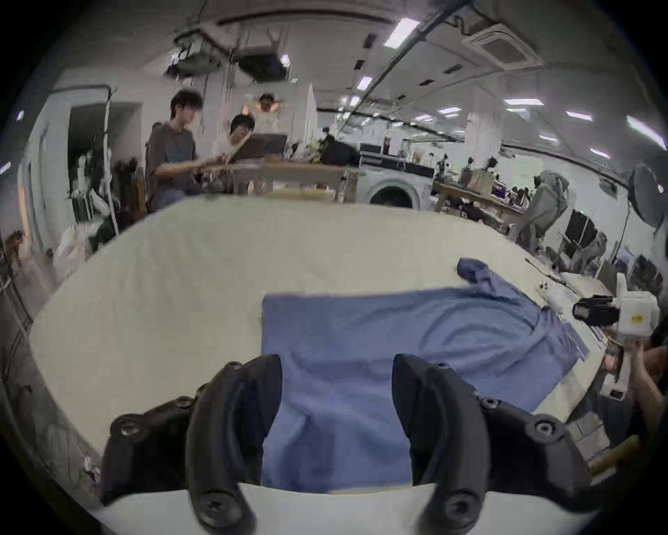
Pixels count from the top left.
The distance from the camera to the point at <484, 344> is 0.262 metres.
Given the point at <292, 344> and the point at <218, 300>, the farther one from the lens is the point at <218, 300>.
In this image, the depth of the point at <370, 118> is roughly 6.263 metres.
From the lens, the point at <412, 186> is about 1.297 metres away.
